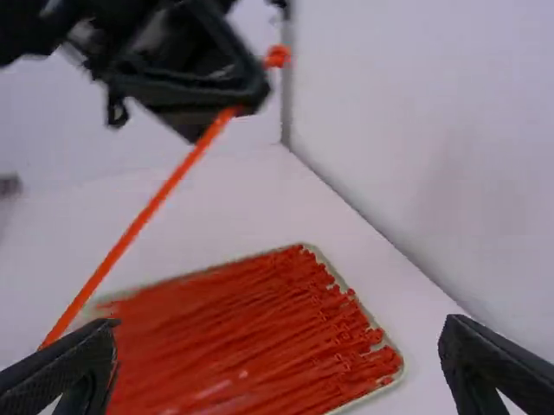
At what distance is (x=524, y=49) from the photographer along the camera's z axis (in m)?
0.355

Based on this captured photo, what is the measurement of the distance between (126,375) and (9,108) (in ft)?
1.892

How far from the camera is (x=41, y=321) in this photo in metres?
0.451

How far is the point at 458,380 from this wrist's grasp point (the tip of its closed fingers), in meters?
0.047

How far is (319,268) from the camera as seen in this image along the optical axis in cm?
52.7

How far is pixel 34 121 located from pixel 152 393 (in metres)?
0.599

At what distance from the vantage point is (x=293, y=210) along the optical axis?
67.3cm

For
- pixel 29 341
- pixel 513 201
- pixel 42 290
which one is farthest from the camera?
pixel 42 290

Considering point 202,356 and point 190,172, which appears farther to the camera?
point 190,172

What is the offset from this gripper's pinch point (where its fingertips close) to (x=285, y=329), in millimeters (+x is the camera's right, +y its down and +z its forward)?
(8, 115, 333)

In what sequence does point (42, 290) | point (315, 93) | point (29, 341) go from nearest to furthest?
point (29, 341) → point (42, 290) → point (315, 93)

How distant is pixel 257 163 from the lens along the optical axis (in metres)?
0.840

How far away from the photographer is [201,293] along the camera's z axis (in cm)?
48.8

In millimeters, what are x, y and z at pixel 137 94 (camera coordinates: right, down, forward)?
(-69, -57, 165)

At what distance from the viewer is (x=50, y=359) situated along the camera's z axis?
70 mm

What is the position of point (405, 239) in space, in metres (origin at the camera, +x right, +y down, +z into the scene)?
(0.221, 0.049, 0.588)

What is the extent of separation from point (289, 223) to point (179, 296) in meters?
0.245

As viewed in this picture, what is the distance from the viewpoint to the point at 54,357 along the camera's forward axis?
0.071m

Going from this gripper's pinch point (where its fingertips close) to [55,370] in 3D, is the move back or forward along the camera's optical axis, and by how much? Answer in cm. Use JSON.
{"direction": "back", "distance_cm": 2.4}

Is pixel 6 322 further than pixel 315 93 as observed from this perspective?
No

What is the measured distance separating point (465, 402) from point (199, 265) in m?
0.489

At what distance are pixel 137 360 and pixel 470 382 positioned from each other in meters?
0.406

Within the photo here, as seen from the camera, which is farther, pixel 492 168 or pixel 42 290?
pixel 42 290

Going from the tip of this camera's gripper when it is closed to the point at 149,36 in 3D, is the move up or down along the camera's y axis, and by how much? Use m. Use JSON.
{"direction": "up", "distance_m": 0.119}

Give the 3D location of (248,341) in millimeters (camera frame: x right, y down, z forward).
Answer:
(-36, 160, 417)

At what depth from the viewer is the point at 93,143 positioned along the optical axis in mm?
734

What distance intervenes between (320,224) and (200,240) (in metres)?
0.222
